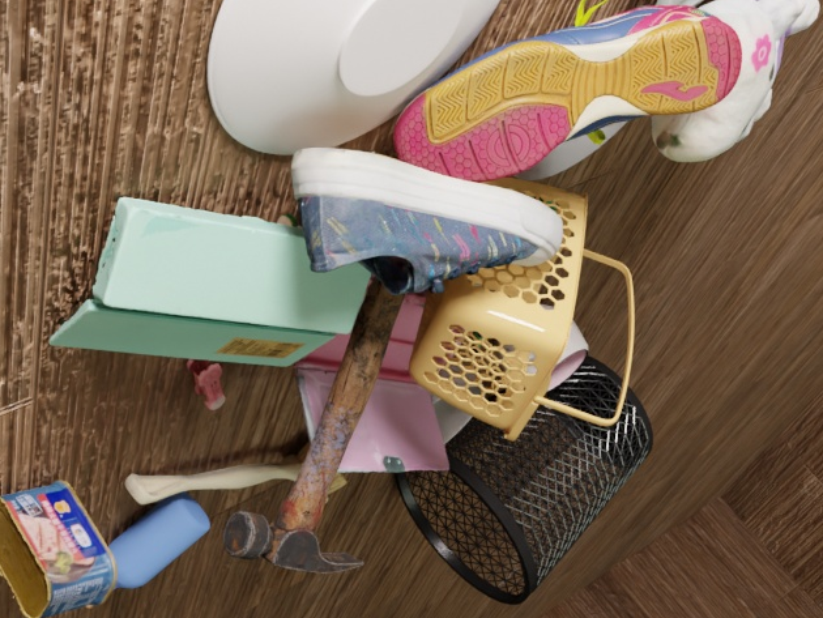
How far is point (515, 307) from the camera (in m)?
0.881
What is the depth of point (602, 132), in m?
0.931
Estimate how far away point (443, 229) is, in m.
0.753
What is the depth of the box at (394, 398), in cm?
100.8
